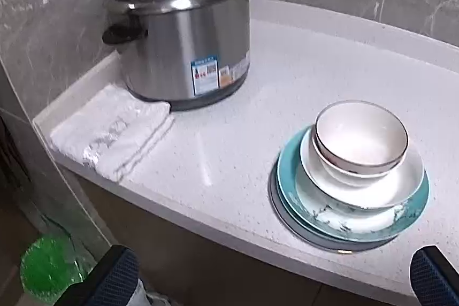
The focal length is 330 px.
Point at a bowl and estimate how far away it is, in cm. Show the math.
Location: (362, 138)
Edge pixels: (315, 122), (404, 152)
Span in the image = √((404 − 315)² + (152 − 122)²) = 94 px
Physical span ≈ 11.5 cm
Distance from the camera = focal length × physical span / span in the image = 330 × 11.5 / 94 = 40.4 cm
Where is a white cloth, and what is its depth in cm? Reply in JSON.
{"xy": [116, 129], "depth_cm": 48.6}
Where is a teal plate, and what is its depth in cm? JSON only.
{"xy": [318, 211], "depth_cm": 39.5}
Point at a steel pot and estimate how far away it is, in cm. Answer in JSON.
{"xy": [178, 15], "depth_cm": 42.6}
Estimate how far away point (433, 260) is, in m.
0.096
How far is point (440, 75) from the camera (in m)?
0.679
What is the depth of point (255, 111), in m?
0.563
